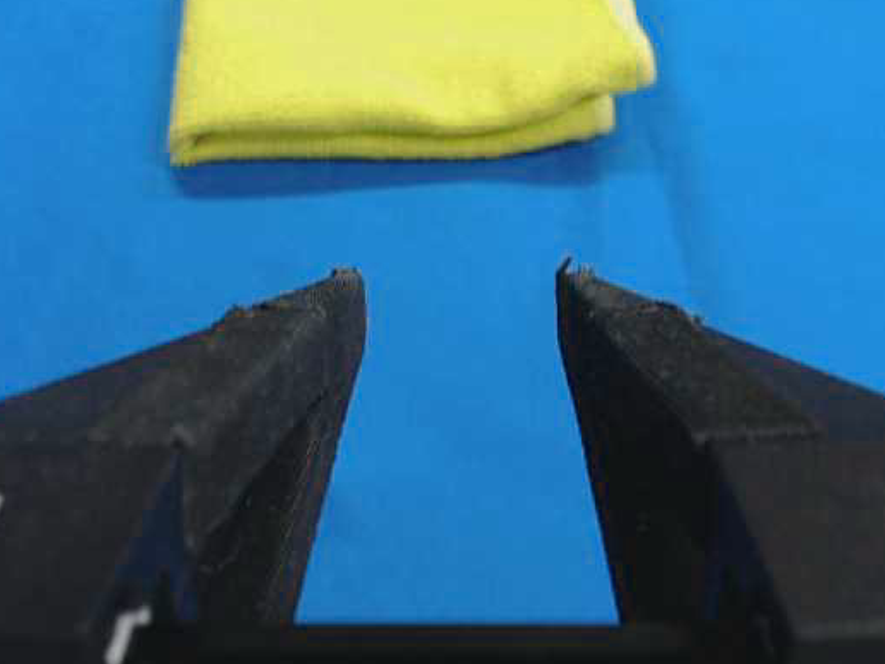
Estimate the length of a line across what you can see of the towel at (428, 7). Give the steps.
Physical size ≈ 15.2 cm
Edge pixels: (186, 7), (633, 7)
Apparent size = 633 − 186 = 447 px
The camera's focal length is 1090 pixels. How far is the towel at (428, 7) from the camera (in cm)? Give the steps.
Depth = focal length × physical size / apparent size = 1090 × 15.2 / 447 = 37.1 cm
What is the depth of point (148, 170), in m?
0.358
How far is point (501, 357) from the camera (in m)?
0.322
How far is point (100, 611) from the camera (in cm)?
7.7
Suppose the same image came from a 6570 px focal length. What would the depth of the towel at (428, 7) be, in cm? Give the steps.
Depth = focal length × physical size / apparent size = 6570 × 15.2 / 447 = 223.4 cm
